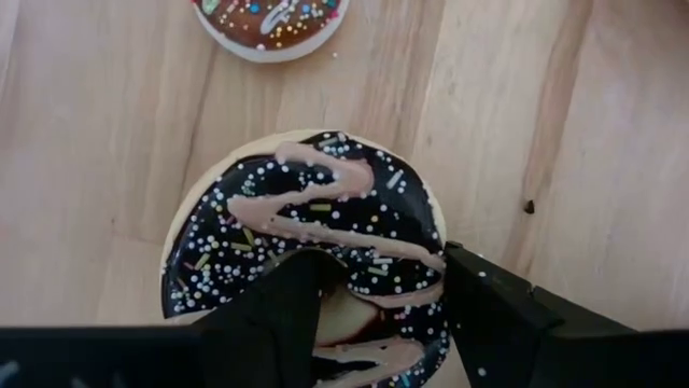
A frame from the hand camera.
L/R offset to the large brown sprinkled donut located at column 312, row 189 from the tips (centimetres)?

left by 1.8

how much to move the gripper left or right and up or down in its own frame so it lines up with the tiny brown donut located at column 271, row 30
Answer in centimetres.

left by 3.1, up by 6.5

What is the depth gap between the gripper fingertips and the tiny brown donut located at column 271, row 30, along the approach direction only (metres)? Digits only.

0.010

